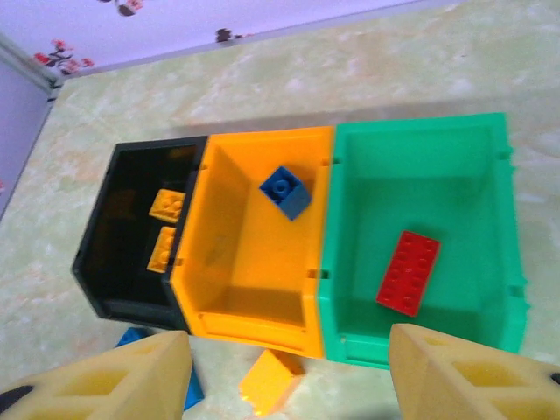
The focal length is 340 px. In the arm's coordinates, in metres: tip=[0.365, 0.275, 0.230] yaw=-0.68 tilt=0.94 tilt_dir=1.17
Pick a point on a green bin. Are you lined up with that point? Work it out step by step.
Green bin: at (385, 197)
Spot straight below the gripper: (377, 361)
Error right in the image ≈ 0.023 m
Error up in the image ≈ 0.141 m
Image right, in the arm's axes = (cos(yaw), sin(yaw)) = (cos(-0.68), sin(-0.68)) = (0.778, -0.629)
Image up, in the arm's axes = (-sin(yaw), cos(yaw)) = (0.629, 0.778)
Move = error right * image right + error up * image up = 0.023 * (0.778, -0.629) + 0.141 * (0.629, 0.778) = (0.107, 0.095) m
Target = tip + move = (0.365, 0.275) + (0.107, 0.095) = (0.472, 0.370) m
Distance to move = sqrt(0.107^2 + 0.095^2) = 0.143 m
Lined up (within 0.02 m)? 0.143 >= 0.02, so no
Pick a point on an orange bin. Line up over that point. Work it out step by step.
Orange bin: at (236, 258)
Spot straight below the gripper: (377, 361)
Error right in the image ≈ -0.130 m
Error up in the image ≈ 0.102 m
Image right, in the arm's axes = (cos(yaw), sin(yaw)) = (cos(-0.68), sin(-0.68)) = (0.778, -0.629)
Image up, in the arm's axes = (-sin(yaw), cos(yaw)) = (0.629, 0.778)
Move = error right * image right + error up * image up = -0.130 * (0.778, -0.629) + 0.102 * (0.629, 0.778) = (-0.037, 0.161) m
Target = tip + move = (0.365, 0.275) + (-0.037, 0.161) = (0.328, 0.436) m
Distance to move = sqrt((-0.037)^2 + 0.161^2) = 0.165 m
Lined up to begin with (within 0.02 m)? 0.165 >= 0.02, so no
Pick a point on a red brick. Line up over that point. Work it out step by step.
Red brick: at (408, 273)
Spot straight below the gripper: (377, 361)
Error right in the image ≈ 0.031 m
Error up in the image ≈ 0.064 m
Image right, in the arm's axes = (cos(yaw), sin(yaw)) = (cos(-0.68), sin(-0.68)) = (0.778, -0.629)
Image up, in the arm's axes = (-sin(yaw), cos(yaw)) = (0.629, 0.778)
Move = error right * image right + error up * image up = 0.031 * (0.778, -0.629) + 0.064 * (0.629, 0.778) = (0.064, 0.030) m
Target = tip + move = (0.365, 0.275) + (0.064, 0.030) = (0.429, 0.305) m
Distance to move = sqrt(0.064^2 + 0.030^2) = 0.071 m
Lined up to begin with (within 0.02 m)? 0.071 >= 0.02, so no
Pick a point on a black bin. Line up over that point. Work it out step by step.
Black bin: at (109, 284)
Spot straight below the gripper: (377, 361)
Error right in the image ≈ -0.260 m
Error up in the image ≈ 0.081 m
Image right, in the arm's axes = (cos(yaw), sin(yaw)) = (cos(-0.68), sin(-0.68)) = (0.778, -0.629)
Image up, in the arm's axes = (-sin(yaw), cos(yaw)) = (0.629, 0.778)
Move = error right * image right + error up * image up = -0.260 * (0.778, -0.629) + 0.081 * (0.629, 0.778) = (-0.151, 0.227) m
Target = tip + move = (0.365, 0.275) + (-0.151, 0.227) = (0.214, 0.502) m
Distance to move = sqrt((-0.151)^2 + 0.227^2) = 0.273 m
Lined up to begin with (within 0.02 m)? 0.273 >= 0.02, so no
